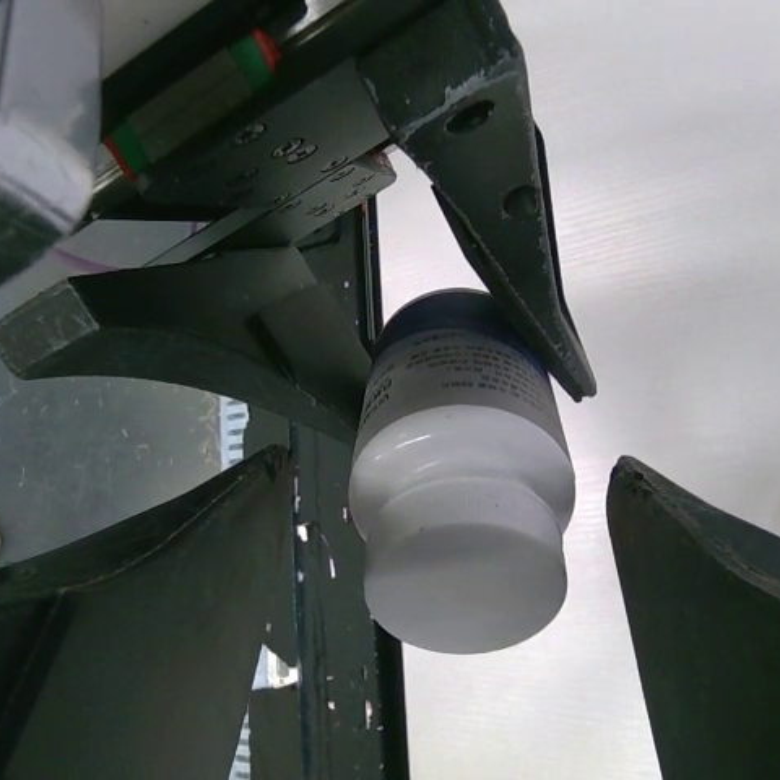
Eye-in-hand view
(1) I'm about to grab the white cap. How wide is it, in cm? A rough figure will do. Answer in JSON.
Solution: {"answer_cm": 4}
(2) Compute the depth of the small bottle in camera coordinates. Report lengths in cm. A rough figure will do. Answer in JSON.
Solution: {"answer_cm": 12}
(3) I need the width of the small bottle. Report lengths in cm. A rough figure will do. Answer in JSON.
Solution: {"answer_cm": 5}
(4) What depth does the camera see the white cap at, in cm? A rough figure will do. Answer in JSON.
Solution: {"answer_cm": 11}
